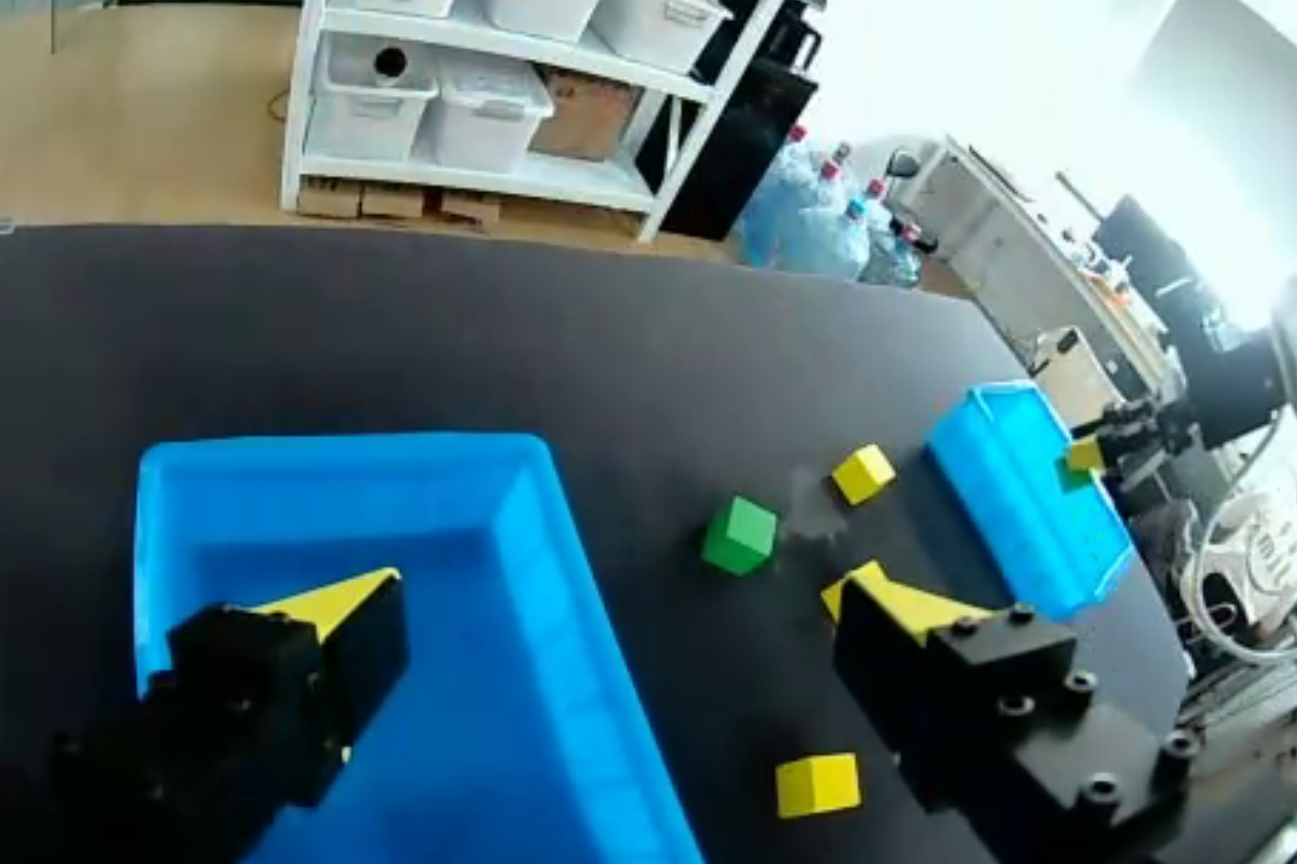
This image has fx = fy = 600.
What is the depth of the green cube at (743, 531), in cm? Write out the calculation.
True size ≈ 4.1 cm
Edges: (724, 570), (756, 506)
Size in pixels = √((756 − 724)² + (570 − 506)²) = 72 px
Depth = focal length × true size / size in pixels = 600 × 4.1 / 72 = 34.2 cm
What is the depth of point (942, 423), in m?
0.483
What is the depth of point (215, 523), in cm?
21.0
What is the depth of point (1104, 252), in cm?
204.6
